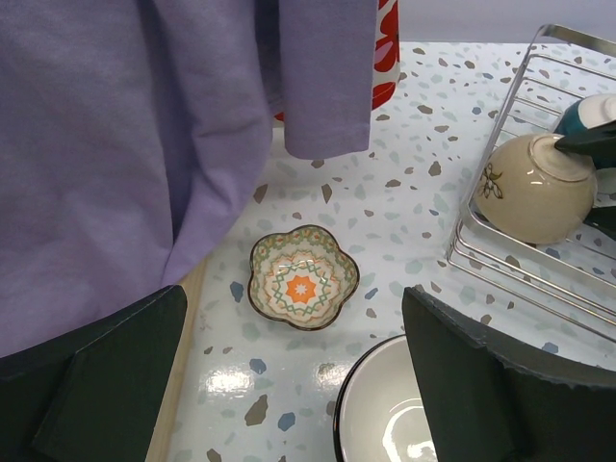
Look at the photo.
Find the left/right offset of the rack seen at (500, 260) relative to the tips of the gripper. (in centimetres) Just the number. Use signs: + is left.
-20.4
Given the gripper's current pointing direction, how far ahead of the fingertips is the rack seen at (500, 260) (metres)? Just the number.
0.157
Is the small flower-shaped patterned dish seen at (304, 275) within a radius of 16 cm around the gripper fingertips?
no
